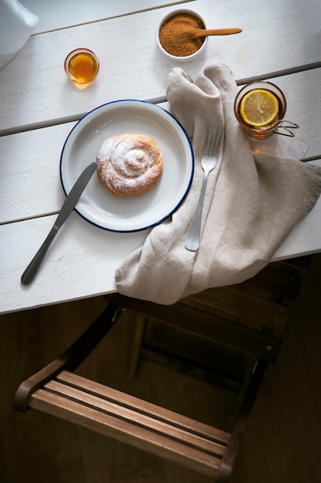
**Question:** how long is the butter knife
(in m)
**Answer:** 0.22

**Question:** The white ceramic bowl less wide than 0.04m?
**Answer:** no

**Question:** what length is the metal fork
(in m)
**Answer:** 0.20

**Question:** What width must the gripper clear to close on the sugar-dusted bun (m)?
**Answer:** 0.10

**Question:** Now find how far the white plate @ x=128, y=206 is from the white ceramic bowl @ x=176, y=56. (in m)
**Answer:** 0.26

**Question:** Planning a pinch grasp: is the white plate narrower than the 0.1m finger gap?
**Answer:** no

